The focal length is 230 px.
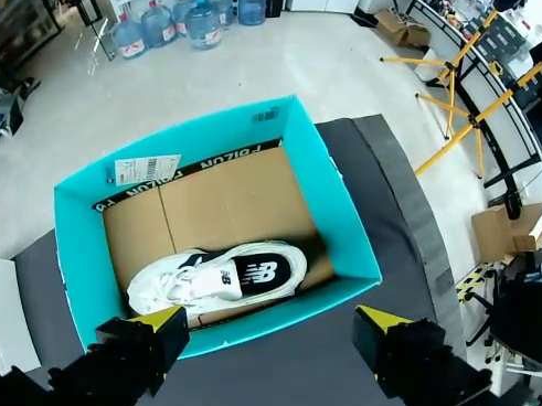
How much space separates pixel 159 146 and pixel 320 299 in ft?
1.015

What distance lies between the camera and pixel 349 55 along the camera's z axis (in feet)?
5.635

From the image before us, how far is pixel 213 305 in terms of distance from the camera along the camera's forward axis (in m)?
0.278

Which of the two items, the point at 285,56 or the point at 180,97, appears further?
the point at 285,56

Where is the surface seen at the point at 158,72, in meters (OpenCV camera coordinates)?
(-0.904, -1.089, 1.514)

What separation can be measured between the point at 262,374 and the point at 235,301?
0.597ft

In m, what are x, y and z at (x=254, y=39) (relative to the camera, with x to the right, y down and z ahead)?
(-0.146, -1.474, 1.695)

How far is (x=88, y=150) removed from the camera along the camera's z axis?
4.176ft

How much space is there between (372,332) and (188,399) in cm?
43.1

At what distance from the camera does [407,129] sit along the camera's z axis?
1.500 m

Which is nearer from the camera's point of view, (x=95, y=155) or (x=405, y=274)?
(x=405, y=274)

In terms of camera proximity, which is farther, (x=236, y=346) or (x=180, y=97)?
(x=180, y=97)

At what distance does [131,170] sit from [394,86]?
82.67 inches

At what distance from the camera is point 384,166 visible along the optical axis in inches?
18.76

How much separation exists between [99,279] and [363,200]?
51.7 cm

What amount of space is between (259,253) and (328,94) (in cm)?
153.3

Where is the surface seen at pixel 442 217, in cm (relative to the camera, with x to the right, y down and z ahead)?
(120.0, 7.4, 130.7)

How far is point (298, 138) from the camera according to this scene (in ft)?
1.180

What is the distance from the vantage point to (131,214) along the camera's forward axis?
0.391m

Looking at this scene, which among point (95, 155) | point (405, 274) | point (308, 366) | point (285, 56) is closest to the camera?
point (308, 366)

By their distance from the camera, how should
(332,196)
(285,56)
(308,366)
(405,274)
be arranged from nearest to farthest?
(332,196) < (308,366) < (405,274) < (285,56)

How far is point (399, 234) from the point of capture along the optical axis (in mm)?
430

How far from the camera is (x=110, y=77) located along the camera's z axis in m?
1.493
